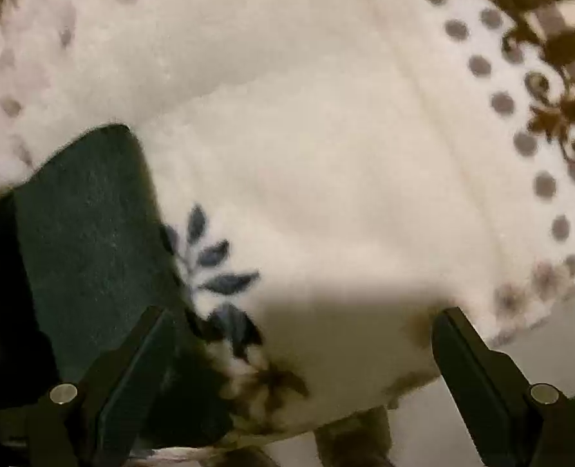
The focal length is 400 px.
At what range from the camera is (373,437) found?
0.539 metres

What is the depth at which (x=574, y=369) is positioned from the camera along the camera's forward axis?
464 mm

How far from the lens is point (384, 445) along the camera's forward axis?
1.765ft

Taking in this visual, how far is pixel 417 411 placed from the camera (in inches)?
20.67

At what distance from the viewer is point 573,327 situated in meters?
0.464
